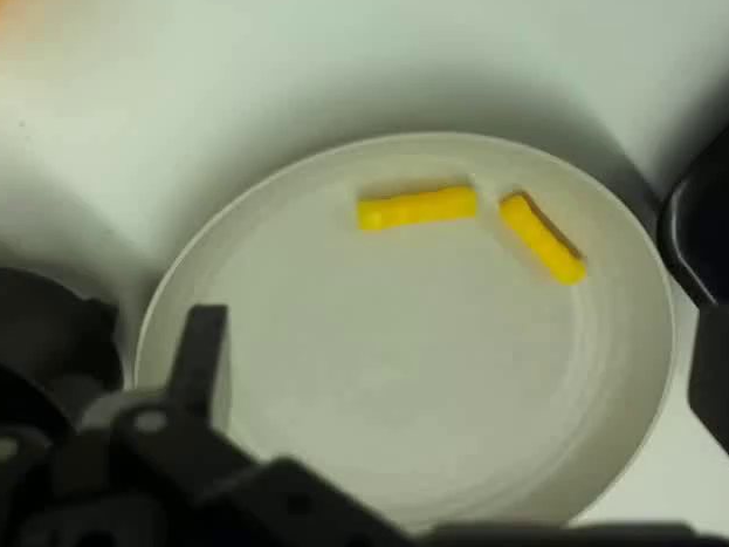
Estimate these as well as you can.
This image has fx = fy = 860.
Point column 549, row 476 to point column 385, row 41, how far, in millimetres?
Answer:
240 millimetres
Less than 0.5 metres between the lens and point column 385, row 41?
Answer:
yes
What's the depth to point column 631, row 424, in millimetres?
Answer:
436 millimetres
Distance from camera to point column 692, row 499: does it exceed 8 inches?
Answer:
yes
